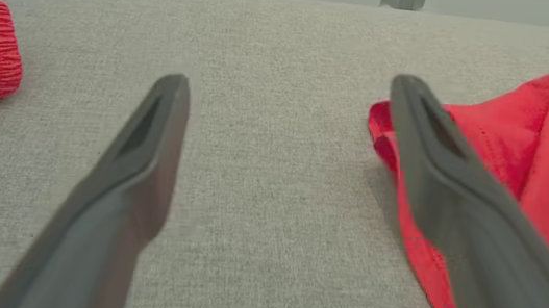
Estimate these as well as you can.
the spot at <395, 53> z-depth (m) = 0.389
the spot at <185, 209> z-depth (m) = 0.248
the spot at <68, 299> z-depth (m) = 0.065
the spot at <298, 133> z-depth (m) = 0.298
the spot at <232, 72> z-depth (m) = 0.336
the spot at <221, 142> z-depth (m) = 0.284
